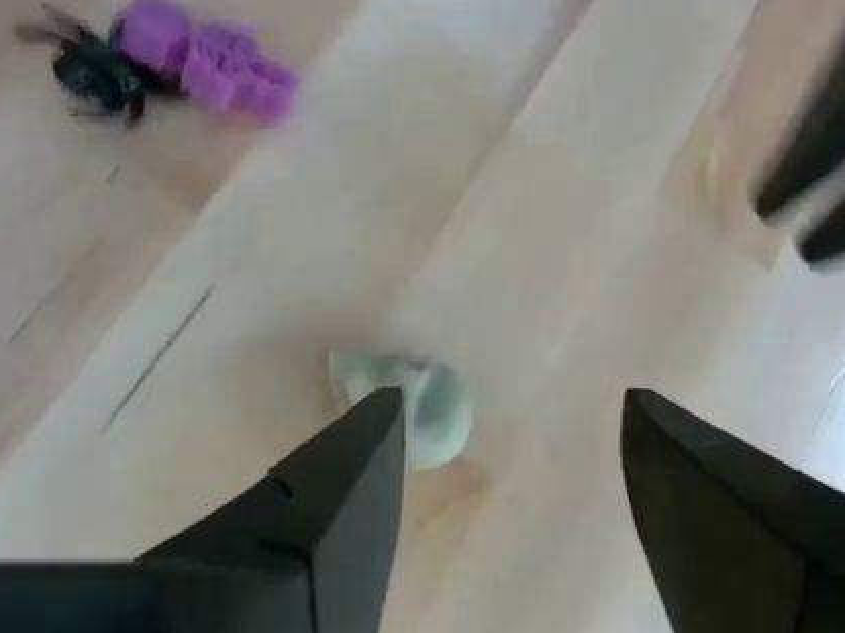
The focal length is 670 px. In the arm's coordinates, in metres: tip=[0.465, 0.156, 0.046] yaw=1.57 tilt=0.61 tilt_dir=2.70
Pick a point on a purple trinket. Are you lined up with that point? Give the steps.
Purple trinket: pixel (209, 64)
Going straight down, the gripper lands at: (449, 430)
Gap right in the picture ≈ -0.056 m
Gap up in the picture ≈ 0.072 m
Picture right, in the arm's axes = (cos(yaw), sin(yaw)) = (cos(1.57), sin(1.57)) = (0.001, 1.000)
Picture up, in the arm's axes = (-sin(yaw), cos(yaw)) = (-1.000, 0.001)
Move = gap right × picture right + gap up × picture up = -0.056 × (0.001, 1.000) + 0.072 × (-1.000, 0.001) = (-0.072, -0.056) m
Goal = tip + move = (0.465, 0.156) + (-0.072, -0.056) = (0.393, 0.100) m
Length of the move = √((-0.072)² + (-0.056)²) = 0.091 m
Lined up (within 0.02 m)? 0.091 ≥ 0.02, so no
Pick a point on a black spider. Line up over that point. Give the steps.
Black spider: pixel (84, 64)
Going straight down, the gripper lands at: (449, 430)
Gap right in the picture ≈ -0.080 m
Gap up in the picture ≈ 0.071 m
Picture right, in the arm's axes = (cos(yaw), sin(yaw)) = (cos(1.57), sin(1.57)) = (0.001, 1.000)
Picture up, in the arm's axes = (-sin(yaw), cos(yaw)) = (-1.000, 0.001)
Move = gap right × picture right + gap up × picture up = -0.080 × (0.001, 1.000) + 0.071 × (-1.000, 0.001) = (-0.071, -0.080) m
Goal = tip + move = (0.465, 0.156) + (-0.071, -0.080) = (0.394, 0.076) m
Length of the move = √((-0.071)² + (-0.080)²) = 0.107 m
Already lined up (within 0.02 m)? 0.107 ≥ 0.02, so no
